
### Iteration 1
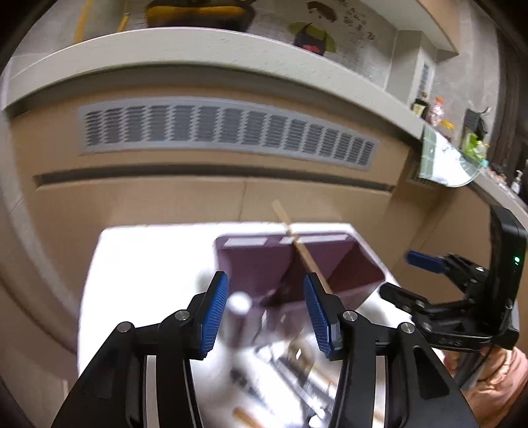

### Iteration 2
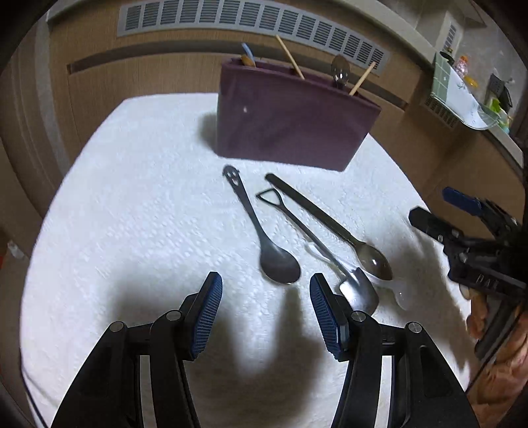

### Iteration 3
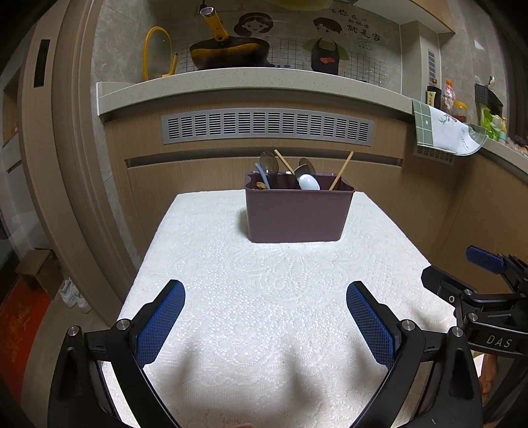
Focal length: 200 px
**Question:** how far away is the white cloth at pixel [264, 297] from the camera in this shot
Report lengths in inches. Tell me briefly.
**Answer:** Around 10.5 in.

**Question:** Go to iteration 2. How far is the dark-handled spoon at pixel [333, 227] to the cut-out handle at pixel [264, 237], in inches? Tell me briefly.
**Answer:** They're about 2.8 in apart.

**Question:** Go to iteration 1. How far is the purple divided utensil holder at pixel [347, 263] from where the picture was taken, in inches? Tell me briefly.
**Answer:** It's about 10.4 in away.

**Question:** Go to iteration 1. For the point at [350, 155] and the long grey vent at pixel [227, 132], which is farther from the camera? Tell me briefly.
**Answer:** The more distant is the point at [350, 155].

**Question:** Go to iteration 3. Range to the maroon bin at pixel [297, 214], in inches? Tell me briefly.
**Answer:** I'd estimate 13.2 in.

